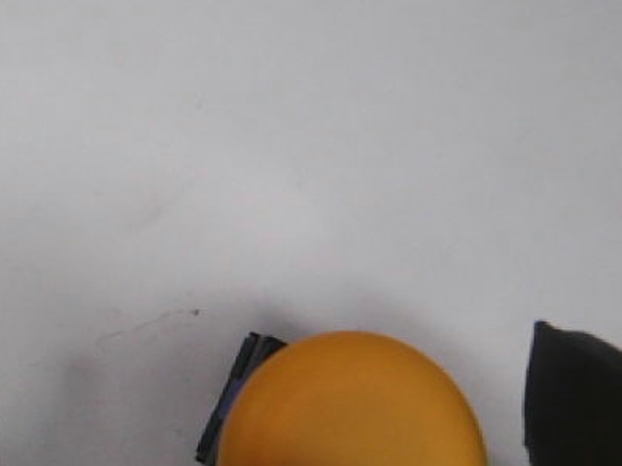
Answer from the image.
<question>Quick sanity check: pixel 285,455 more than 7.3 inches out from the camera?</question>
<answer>no</answer>
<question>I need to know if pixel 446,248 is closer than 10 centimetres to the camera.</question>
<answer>no</answer>
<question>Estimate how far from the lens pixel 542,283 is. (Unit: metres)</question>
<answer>about 0.200 metres</answer>
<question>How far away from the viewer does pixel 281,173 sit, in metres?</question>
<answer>about 0.195 metres</answer>
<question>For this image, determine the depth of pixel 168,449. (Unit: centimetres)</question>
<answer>about 18.0 centimetres</answer>
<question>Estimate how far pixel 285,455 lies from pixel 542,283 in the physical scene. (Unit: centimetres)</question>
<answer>about 11.1 centimetres</answer>
